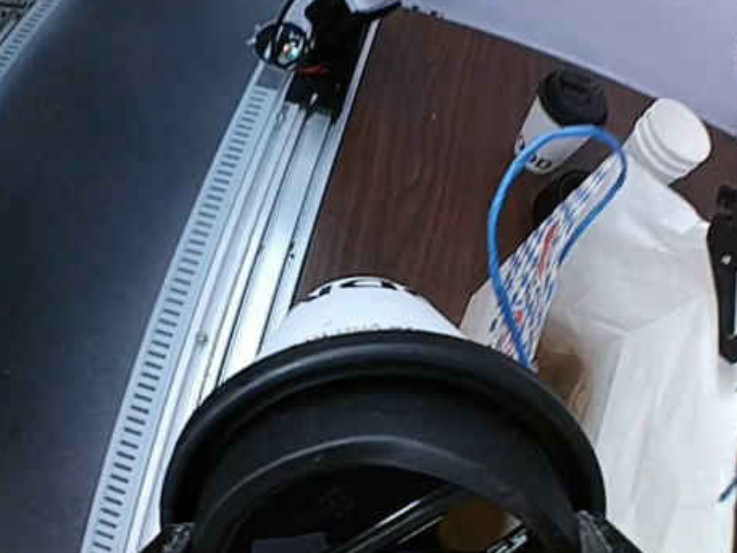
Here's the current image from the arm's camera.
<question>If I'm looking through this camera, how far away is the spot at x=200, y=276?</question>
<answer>52.6cm</answer>
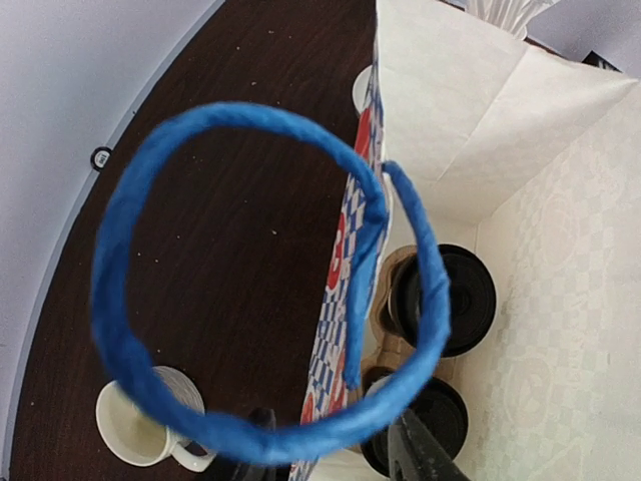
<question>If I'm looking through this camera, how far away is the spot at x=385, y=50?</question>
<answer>15.7cm</answer>
